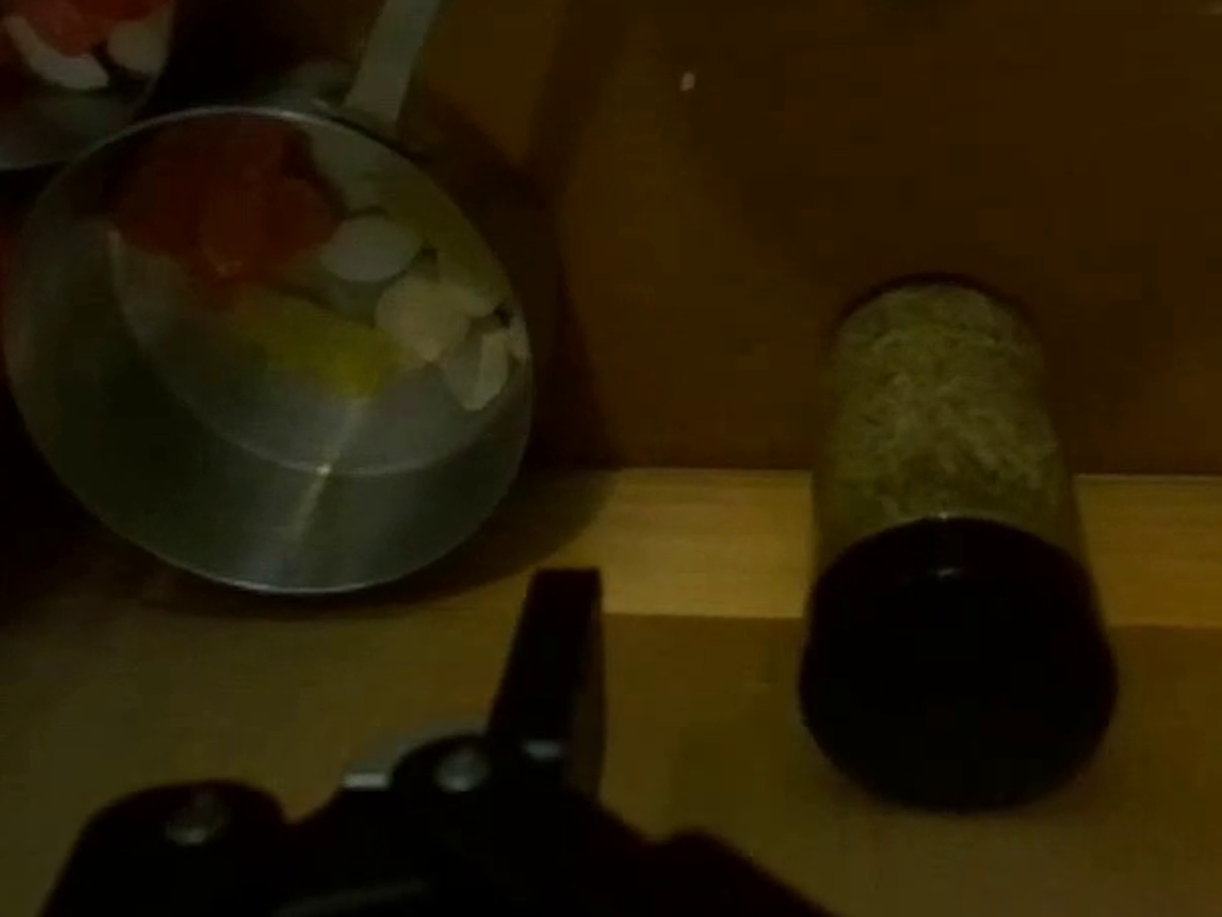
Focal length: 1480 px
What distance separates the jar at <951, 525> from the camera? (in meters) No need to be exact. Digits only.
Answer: 0.22
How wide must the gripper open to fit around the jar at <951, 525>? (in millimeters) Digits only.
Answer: 41
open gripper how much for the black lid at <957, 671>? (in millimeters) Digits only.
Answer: 47
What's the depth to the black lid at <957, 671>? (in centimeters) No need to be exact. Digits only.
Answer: 22
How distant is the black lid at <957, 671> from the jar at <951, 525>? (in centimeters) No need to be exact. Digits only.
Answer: 2
